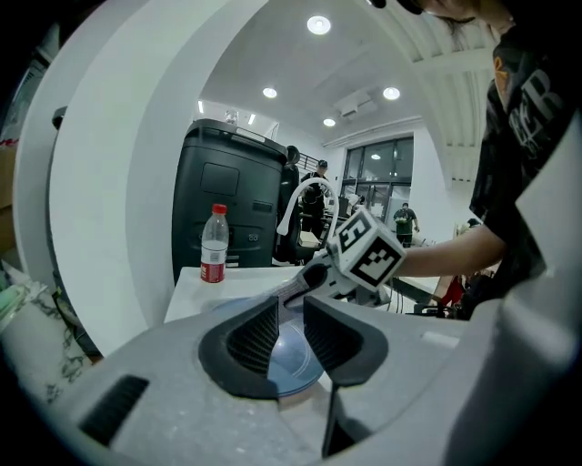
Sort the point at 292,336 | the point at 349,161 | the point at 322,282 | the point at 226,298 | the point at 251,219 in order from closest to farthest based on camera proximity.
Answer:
1. the point at 322,282
2. the point at 292,336
3. the point at 226,298
4. the point at 251,219
5. the point at 349,161

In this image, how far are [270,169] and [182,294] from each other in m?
0.629

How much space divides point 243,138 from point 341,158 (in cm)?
646.1

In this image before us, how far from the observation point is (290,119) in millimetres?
4796

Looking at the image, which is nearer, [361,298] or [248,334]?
[248,334]

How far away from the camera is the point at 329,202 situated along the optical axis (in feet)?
10.763

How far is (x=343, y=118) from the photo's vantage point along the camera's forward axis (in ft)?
14.284

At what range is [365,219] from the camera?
0.162 m

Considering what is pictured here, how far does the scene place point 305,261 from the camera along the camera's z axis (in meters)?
1.060

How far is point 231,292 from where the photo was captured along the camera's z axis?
339 millimetres

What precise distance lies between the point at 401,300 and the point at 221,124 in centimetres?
96.0

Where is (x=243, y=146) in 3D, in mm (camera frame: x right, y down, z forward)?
(-215, -377, 538)

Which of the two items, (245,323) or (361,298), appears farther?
(361,298)

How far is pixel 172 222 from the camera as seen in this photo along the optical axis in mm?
459

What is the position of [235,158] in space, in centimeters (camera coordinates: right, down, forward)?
(-24.3, -31.8, 53.7)

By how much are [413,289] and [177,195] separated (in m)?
1.315

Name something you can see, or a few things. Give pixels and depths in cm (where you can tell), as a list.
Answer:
- black bin (238, 196): 58.7 cm
- plate (292, 375)

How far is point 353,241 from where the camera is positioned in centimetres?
16.0
